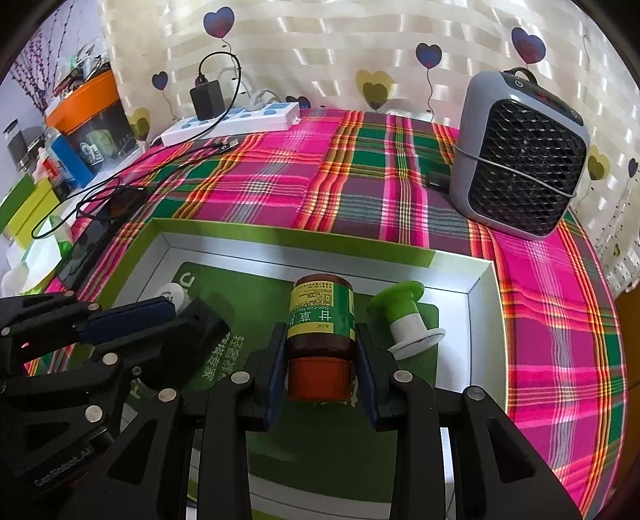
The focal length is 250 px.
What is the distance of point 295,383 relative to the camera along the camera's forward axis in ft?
0.307

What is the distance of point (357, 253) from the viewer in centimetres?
13.7

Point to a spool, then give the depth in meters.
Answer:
(404, 320), 0.108 meters

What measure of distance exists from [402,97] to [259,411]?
43.6cm

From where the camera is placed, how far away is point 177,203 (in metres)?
0.224

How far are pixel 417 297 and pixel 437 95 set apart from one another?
14.43 inches

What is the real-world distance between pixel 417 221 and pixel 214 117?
1.183 feet

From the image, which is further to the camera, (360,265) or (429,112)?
(429,112)

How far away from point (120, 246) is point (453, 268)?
11.58 inches

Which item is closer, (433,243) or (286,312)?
(286,312)

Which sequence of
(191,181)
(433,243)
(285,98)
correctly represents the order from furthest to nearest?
(285,98) → (191,181) → (433,243)

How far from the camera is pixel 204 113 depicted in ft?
1.050

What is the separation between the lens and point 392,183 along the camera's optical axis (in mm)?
215

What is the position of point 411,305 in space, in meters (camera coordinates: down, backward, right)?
(0.018, -0.111, 0.044)

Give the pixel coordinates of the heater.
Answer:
(520,160)

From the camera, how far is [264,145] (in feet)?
0.931

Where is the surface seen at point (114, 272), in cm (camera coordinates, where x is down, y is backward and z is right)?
(0.3, -13.0, -14.4)

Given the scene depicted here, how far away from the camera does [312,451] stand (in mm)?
97

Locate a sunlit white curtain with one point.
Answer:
(320, 52)

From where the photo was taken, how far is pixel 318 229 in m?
0.186

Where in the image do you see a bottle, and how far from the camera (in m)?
(323, 316), 0.102 m
